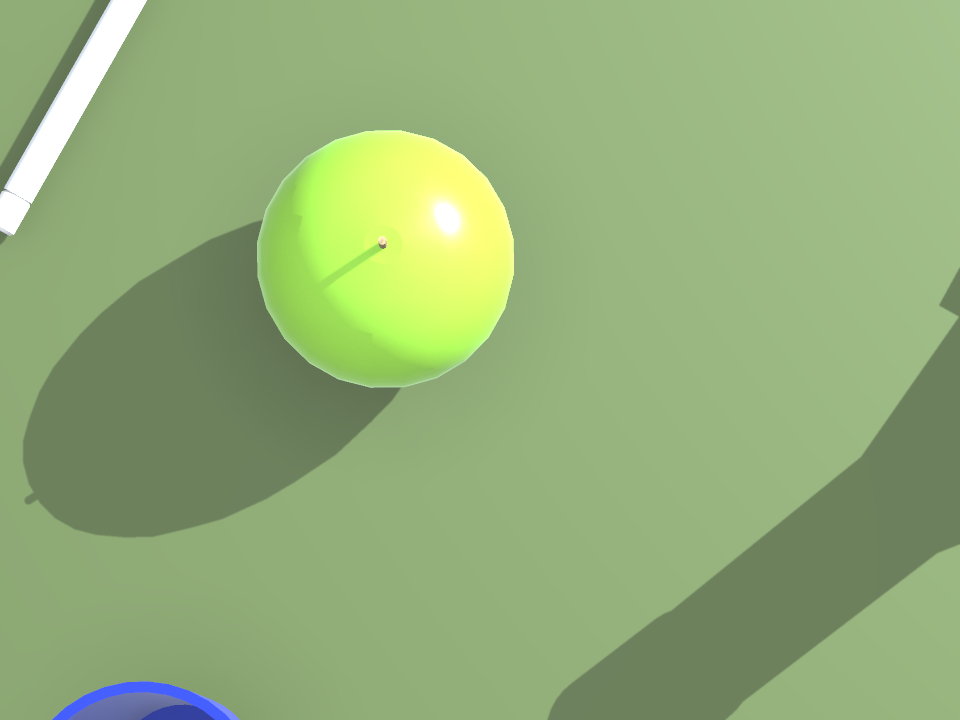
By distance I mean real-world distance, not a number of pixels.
**Question:** How far from pixel (153, 606) is pixel (766, 534)? Round it. Tell me briefly.
**Answer:** I get 20 cm.

**Question:** How far from pixel (239, 537) is pixel (79, 70)? Round it. Tell me briefly.
**Answer:** I get 16 cm.

**Question:** How far from pixel (64, 46) is pixel (67, 98)? Round it. Tell me briefly.
**Answer:** I get 2 cm.

**Question:** Range to pixel (67, 98)? Round it. Tell me briefly.
**Answer:** The depth is 79 cm.

**Question:** From where this photo was taken, how far away is pixel (239, 537)? Round it. Tell me briefly.
**Answer:** Somewhere near 79 cm.

**Question:** how far away is pixel (28, 291) from the camera in this shot
Round it. Tell me briefly.
**Answer:** I'd estimate 80 cm.

**Question:** Tell me the distance from the viewpoint to pixel (64, 46). Round it. Tell me briefly.
**Answer:** It's 80 cm away.

**Question:** pixel (153, 606) further than 160 cm from cam
**Answer:** Nope.

